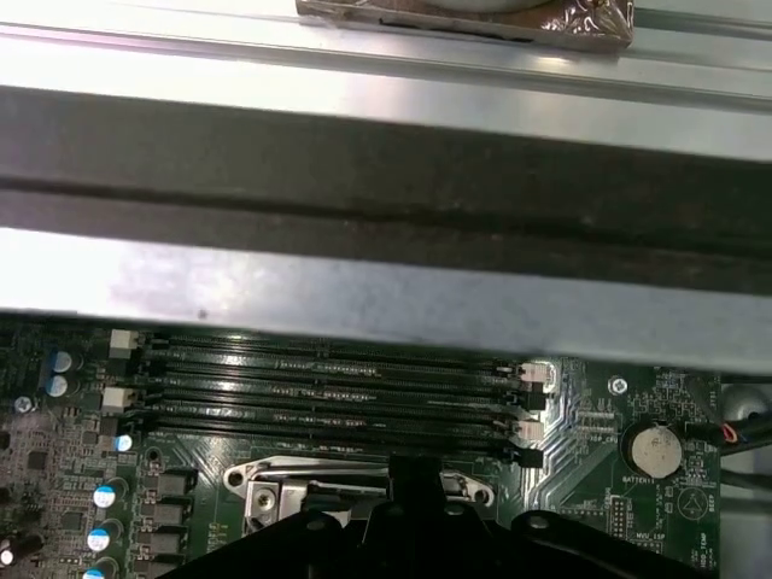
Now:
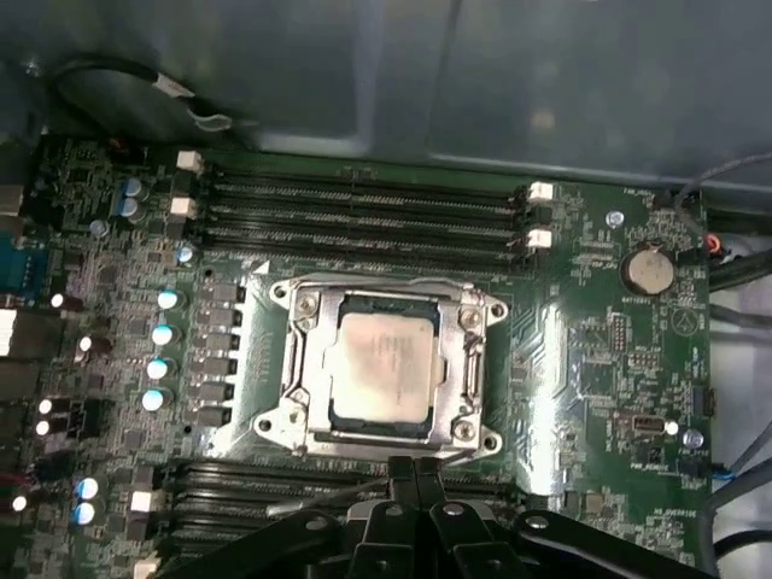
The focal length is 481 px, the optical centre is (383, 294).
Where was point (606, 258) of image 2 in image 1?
[605, 430]
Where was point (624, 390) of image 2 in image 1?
out of view
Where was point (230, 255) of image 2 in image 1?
[179, 434]
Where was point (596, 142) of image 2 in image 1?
[599, 330]
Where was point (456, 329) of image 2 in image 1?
hidden
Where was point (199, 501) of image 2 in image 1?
out of view
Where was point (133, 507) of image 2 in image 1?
out of view
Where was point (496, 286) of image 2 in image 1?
[481, 467]
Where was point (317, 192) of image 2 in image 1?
[278, 360]
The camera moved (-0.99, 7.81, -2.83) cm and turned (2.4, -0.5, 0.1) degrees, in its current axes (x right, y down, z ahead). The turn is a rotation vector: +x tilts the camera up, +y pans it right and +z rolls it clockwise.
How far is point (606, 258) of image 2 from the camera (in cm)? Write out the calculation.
Match in image 1: (605, 430)
Lens distortion: small
With the camera's turn undone = (605, 430) rotated by (-2.4, 0.5, -0.1) degrees = (613, 452)
Disparity in y = 452 − 258 = 194 px
Pixels from centre = 452 − 294 = 158 px
Depth = (focal length × move down − pixels from centre × move ahead) / disparity = (481 × 7.81 − 158 × (-2.83)) / 194 = (3756.61 − (-447.14)) / 194 = 4203.75 / 194 = 21.7 cm
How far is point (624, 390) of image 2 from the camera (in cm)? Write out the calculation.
Match in image 1: out of view, so can't triangulate
Depth by eye ≈ 20.5 cm
